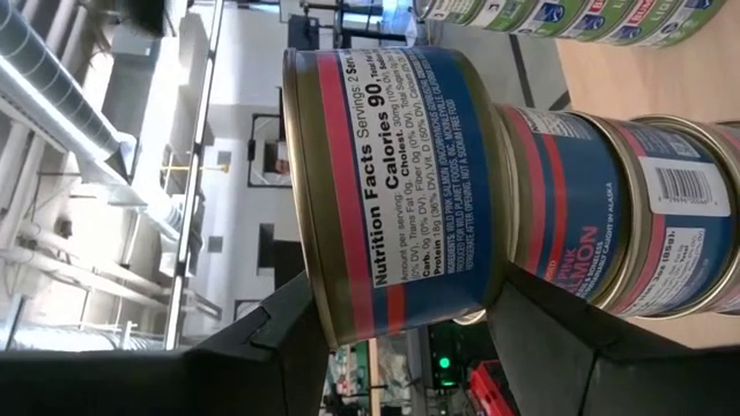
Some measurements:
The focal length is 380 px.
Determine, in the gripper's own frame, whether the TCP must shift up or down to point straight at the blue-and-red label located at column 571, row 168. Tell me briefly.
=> Go up.
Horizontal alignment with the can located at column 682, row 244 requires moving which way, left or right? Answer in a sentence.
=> To bring the tool in line with the can located at column 682, row 244, nudge it right.
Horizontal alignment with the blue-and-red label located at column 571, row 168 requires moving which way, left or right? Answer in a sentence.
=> To bring the tool in line with the blue-and-red label located at column 571, row 168, nudge it right.
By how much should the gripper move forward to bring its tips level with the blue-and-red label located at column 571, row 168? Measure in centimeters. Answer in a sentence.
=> The remaining forward travel before the fingers are even with the blue-and-red label located at column 571, row 168 is 1.1 centimeters.
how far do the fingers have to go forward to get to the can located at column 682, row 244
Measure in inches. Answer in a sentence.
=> The can located at column 682, row 244 lies ahead of the gripper tips, along the gripper axis, by 0.4 inches.
